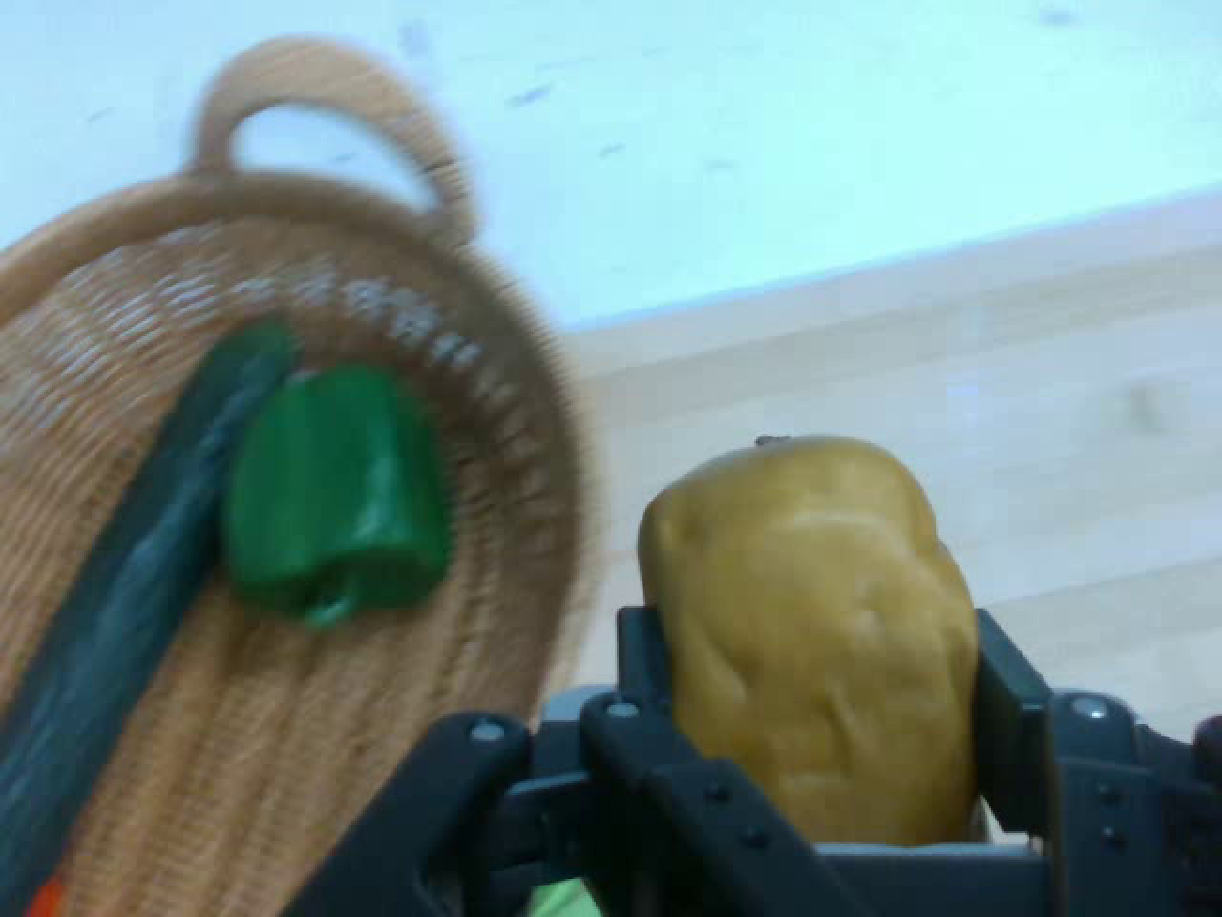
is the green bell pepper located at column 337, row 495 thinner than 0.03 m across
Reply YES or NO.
NO
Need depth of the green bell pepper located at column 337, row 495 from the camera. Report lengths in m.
0.372 m or so.
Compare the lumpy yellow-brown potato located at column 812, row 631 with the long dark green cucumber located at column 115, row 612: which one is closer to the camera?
That would be the lumpy yellow-brown potato.
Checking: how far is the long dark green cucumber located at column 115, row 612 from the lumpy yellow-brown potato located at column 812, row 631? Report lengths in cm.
I get 28.3 cm.
